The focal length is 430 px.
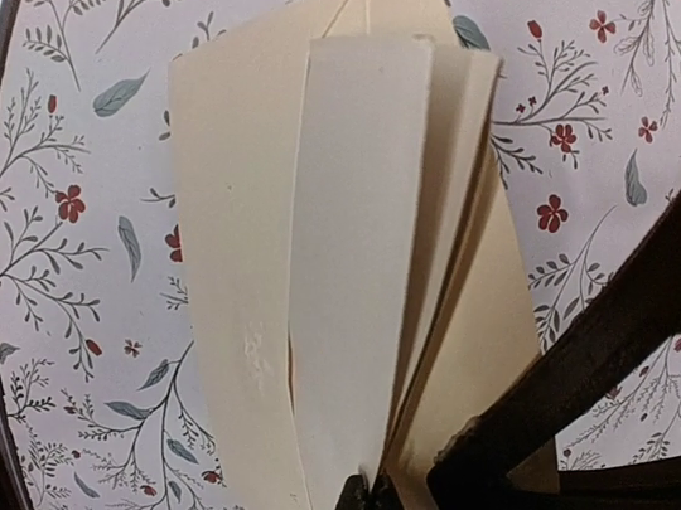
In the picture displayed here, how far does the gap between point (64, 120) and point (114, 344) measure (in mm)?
117

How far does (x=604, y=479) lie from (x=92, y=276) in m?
0.22

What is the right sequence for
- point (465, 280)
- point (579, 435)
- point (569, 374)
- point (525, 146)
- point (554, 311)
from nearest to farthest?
point (569, 374) < point (465, 280) < point (525, 146) < point (554, 311) < point (579, 435)

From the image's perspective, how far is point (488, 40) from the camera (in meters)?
0.16

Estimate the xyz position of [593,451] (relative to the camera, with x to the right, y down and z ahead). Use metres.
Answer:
(0.171, 0.133, 0.235)

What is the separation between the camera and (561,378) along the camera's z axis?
54 millimetres

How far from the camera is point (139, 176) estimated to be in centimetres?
17.6

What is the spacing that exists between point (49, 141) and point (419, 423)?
199 millimetres

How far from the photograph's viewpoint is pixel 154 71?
161 millimetres

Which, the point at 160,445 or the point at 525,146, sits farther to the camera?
the point at 160,445

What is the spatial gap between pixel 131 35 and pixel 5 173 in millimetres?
99

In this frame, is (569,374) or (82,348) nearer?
(569,374)

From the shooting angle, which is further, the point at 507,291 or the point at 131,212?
the point at 131,212

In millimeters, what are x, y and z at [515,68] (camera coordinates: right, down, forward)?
(72, -79, 160)

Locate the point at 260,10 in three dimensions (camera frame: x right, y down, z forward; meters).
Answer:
(-0.033, -0.099, 0.153)

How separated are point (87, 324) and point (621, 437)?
340mm

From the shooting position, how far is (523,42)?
0.16 m

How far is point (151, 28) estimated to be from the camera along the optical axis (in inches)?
6.07

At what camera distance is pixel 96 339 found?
0.20m

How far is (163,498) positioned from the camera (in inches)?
9.78

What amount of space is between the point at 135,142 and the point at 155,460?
192 mm

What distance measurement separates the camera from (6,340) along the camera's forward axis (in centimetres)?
20.7

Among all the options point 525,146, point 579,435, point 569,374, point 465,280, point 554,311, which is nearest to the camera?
point 569,374
